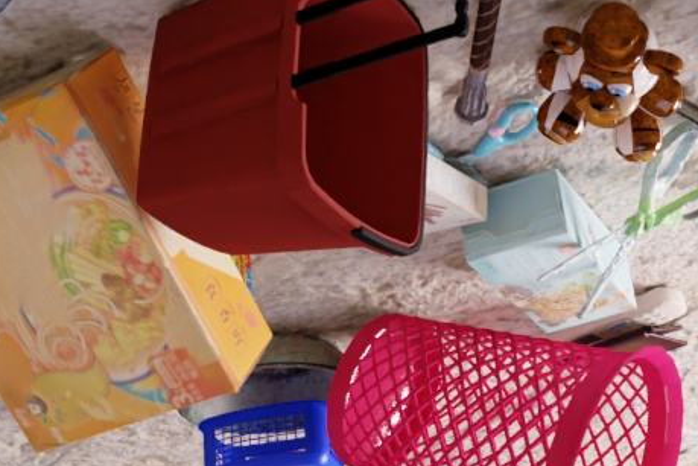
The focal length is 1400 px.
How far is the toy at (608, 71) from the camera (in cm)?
78.8
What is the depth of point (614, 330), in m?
1.157
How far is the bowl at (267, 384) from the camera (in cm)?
115.7
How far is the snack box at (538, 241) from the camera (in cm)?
99.3
